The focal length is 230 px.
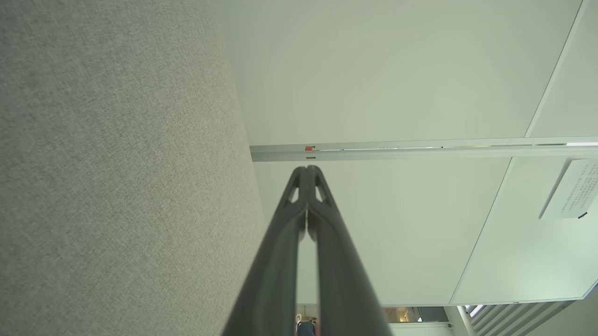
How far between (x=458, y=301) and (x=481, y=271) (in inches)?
9.63

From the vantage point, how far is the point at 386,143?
0.756m

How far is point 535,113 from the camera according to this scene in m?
0.641

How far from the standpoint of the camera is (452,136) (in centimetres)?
71.6

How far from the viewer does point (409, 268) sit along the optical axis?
3.459ft

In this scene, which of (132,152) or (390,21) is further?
(390,21)

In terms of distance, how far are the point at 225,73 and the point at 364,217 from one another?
0.792 meters

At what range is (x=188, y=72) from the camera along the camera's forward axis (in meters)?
0.257

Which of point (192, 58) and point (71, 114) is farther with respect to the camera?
point (192, 58)

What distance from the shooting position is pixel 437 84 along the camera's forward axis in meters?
0.644

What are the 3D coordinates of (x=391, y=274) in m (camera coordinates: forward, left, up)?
(1.082, -0.446, -0.545)

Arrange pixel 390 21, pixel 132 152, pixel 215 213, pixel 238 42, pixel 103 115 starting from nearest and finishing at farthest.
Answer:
pixel 103 115 < pixel 132 152 < pixel 215 213 < pixel 390 21 < pixel 238 42

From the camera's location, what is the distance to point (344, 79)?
26.79 inches

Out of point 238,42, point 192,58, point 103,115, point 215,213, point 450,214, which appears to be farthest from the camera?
point 450,214

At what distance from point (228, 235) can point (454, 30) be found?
28.15 inches

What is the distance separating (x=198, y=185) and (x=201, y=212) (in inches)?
1.36

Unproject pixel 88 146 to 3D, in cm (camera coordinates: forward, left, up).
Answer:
(14.6, 14.0, 1.0)

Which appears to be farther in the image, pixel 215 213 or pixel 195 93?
pixel 215 213

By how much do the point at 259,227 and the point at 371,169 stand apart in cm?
46.8

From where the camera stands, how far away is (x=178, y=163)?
9.32 inches

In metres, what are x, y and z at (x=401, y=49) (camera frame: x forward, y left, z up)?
(0.610, -0.278, 0.305)

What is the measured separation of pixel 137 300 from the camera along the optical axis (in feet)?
0.606

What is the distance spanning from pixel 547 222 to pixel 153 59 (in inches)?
53.68
